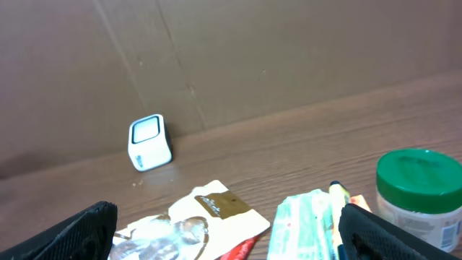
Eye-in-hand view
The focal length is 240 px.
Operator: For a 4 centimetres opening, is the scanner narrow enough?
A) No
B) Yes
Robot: A
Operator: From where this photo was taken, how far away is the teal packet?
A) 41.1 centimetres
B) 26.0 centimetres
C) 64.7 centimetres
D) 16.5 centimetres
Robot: B
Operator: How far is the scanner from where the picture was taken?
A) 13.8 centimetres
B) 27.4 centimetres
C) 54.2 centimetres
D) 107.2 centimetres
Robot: C
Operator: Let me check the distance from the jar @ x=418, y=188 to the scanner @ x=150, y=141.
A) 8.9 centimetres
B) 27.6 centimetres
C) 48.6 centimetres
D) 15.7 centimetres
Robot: C
